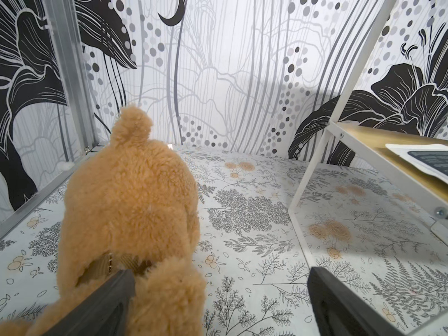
what is distance of the brown plush bear to the camera
a) 0.129 metres
b) 0.082 metres
c) 0.322 metres
d) 0.204 metres
a
Tell me whether the brown plush bear is left or right of the end effector.
a) left
b) right
a
